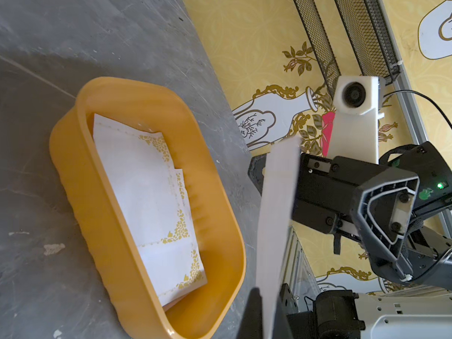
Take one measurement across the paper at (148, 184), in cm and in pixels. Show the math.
True size ≈ 19.7 cm
Opposite edges: (125, 125), (191, 290)
Apparent size = √((191 - 125)² + (290 - 125)²) = 178 px
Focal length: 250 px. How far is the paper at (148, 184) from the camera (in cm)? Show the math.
Distance = focal length · true size / apparent size = 250 · 19.7 / 178 = 27.7 cm
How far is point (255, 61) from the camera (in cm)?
67.0
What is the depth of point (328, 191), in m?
0.22
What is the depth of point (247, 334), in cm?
7.1
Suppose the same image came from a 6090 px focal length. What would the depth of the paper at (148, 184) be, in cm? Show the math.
Distance = focal length · true size / apparent size = 6090 · 19.7 / 178 = 674.0 cm
